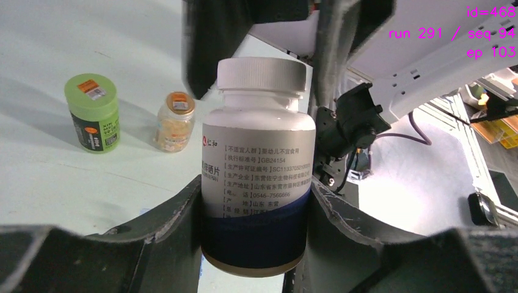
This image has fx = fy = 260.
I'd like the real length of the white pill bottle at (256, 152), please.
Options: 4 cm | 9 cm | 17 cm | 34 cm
9 cm
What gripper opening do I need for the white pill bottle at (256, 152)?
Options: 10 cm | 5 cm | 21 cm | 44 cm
5 cm
